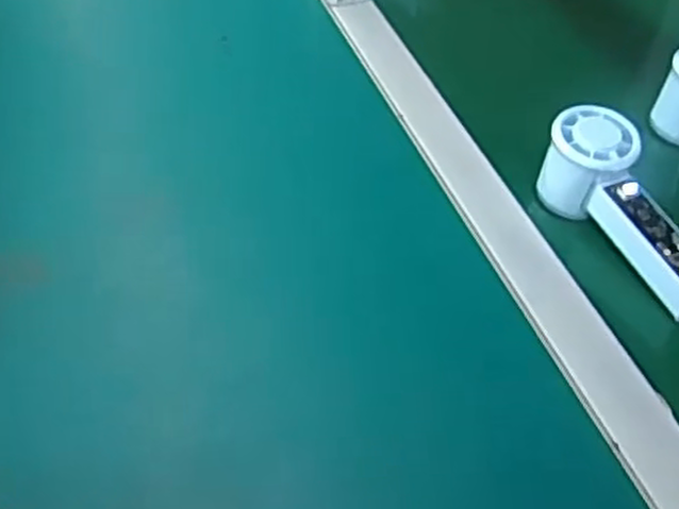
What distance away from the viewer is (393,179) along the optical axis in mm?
592

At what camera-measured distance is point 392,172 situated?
59.5 cm

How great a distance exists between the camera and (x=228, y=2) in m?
0.766

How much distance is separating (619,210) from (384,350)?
17.9 cm

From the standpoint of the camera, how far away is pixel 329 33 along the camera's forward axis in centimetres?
70.1

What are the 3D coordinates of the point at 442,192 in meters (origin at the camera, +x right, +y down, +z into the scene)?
(0.074, -0.044, 0.562)

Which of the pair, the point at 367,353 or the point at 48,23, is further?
the point at 48,23

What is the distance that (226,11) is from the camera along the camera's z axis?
0.761 m

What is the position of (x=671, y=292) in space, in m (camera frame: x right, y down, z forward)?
(0.199, 0.023, 0.469)

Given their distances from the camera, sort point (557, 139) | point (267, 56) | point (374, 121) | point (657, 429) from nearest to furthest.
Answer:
point (657, 429) → point (557, 139) → point (374, 121) → point (267, 56)

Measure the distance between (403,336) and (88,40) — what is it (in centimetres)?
45.2

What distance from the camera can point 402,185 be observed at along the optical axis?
0.586 m

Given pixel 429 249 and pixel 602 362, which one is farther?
pixel 429 249

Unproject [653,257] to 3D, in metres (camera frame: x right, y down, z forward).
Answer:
(0.192, 0.002, 0.478)

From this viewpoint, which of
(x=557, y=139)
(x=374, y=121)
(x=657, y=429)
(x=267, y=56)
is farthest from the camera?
(x=267, y=56)

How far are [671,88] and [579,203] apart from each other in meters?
0.133

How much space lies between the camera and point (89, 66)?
0.750 m

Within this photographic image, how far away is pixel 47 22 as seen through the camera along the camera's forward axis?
2.520 ft

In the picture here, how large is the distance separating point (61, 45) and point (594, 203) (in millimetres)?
525

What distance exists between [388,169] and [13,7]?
17.19 inches

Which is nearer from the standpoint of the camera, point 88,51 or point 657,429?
point 657,429

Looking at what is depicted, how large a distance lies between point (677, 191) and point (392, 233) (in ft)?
0.740

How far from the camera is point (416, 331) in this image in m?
0.533
